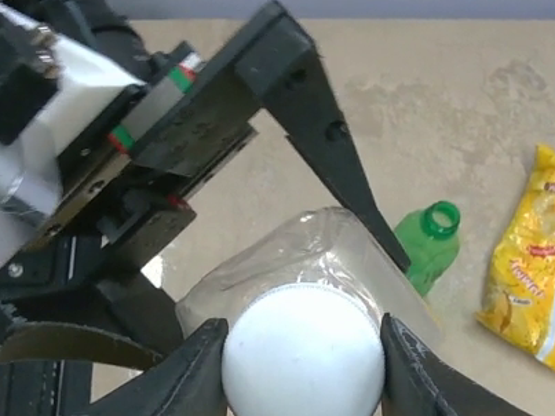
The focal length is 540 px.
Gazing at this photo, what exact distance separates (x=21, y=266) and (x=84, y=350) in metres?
0.405

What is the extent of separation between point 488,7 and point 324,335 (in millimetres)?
757

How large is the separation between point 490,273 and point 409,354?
495 millimetres

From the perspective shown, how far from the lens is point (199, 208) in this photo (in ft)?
1.989

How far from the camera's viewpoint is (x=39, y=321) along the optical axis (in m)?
0.176

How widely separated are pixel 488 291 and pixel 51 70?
51.1 centimetres

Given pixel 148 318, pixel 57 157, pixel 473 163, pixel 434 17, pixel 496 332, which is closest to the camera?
pixel 57 157

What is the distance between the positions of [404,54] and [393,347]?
0.647 metres

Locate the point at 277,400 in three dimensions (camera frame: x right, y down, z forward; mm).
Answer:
(0, 45, 123)

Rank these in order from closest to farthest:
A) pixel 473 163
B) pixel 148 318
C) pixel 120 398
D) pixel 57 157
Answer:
pixel 120 398 → pixel 57 157 → pixel 148 318 → pixel 473 163

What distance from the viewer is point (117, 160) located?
0.178 metres

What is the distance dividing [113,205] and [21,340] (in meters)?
0.061

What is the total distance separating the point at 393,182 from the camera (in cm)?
62.3

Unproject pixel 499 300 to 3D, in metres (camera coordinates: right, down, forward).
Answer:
(0.225, 0.094, 0.529)

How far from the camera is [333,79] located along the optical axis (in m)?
0.689

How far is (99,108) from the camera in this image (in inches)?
6.39

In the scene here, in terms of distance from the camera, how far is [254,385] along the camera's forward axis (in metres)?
0.124

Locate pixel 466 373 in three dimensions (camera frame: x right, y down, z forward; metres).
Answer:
(0.191, 0.168, 0.524)

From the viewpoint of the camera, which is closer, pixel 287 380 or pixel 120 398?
pixel 120 398

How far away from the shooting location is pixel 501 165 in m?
0.634

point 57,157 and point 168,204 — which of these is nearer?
point 57,157

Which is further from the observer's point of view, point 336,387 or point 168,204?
point 168,204

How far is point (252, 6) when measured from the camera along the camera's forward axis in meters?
0.743
